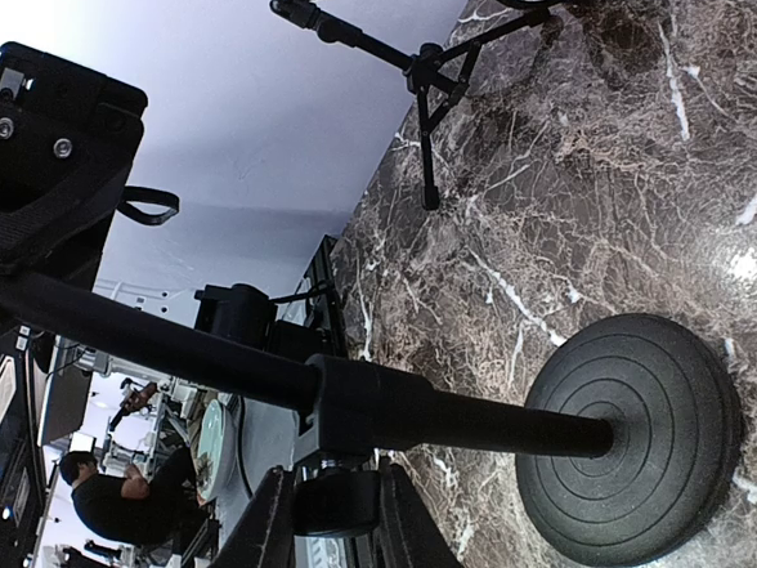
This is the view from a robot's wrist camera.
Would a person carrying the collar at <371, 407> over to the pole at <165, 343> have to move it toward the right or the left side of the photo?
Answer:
left
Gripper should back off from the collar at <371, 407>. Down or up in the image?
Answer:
down
